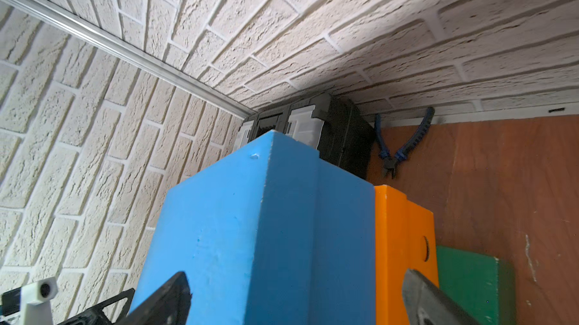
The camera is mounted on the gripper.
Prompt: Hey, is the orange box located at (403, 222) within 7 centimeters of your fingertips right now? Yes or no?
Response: No.

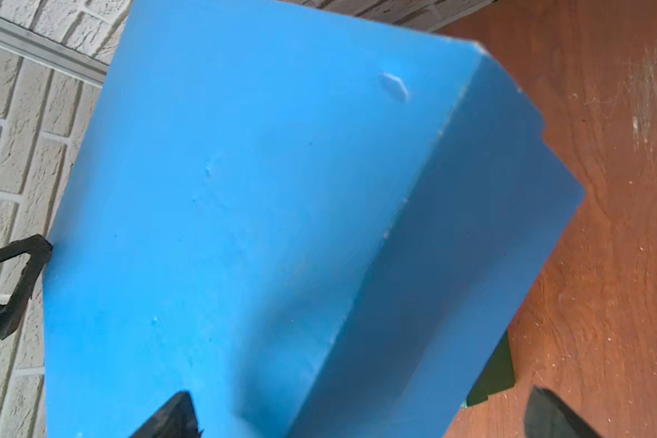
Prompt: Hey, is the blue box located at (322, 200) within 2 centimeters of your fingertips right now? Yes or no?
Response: No.

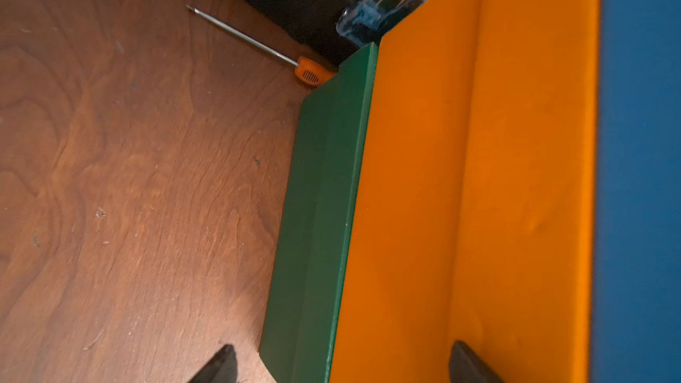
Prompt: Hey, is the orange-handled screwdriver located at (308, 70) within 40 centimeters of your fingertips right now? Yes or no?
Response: Yes.

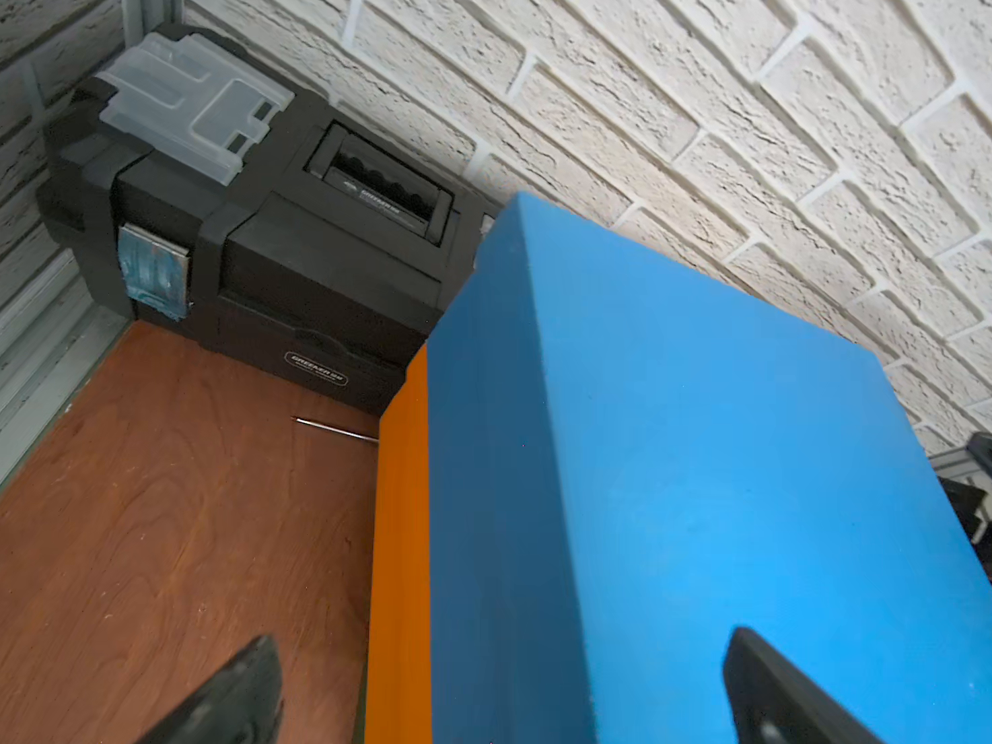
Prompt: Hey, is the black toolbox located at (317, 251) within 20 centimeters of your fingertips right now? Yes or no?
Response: No.

